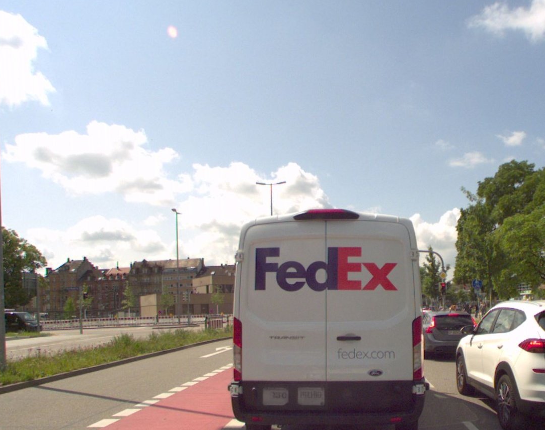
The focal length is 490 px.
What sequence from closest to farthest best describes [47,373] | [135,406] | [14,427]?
[14,427] < [135,406] < [47,373]

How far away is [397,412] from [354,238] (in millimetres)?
1765

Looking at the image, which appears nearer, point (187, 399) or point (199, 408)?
point (199, 408)

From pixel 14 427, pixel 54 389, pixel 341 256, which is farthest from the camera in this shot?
pixel 54 389

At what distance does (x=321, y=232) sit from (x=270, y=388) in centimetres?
164

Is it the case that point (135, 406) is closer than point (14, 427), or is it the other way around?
point (14, 427)

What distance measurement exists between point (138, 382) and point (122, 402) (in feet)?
7.58

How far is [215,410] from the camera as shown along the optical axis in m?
7.26

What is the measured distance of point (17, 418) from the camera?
23.7 feet

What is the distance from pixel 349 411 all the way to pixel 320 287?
1259mm

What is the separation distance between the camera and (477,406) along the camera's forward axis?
271 inches

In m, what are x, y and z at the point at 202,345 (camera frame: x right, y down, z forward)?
(-2.87, 5.48, 20.64)

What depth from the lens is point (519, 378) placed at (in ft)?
16.7

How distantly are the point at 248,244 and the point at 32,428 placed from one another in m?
4.06

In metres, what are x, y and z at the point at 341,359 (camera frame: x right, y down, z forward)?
(0.69, 1.39, 4.61)

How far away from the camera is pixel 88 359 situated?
43.1 feet

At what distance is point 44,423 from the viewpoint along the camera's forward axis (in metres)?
6.86

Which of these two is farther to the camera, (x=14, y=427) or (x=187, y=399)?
(x=187, y=399)

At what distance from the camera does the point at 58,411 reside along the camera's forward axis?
7.64 metres

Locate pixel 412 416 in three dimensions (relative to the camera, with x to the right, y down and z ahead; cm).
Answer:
(136, 190, 434)

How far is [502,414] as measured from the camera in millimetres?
5471

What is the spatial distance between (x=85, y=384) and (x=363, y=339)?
26.3ft

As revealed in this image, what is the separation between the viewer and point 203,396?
342 inches
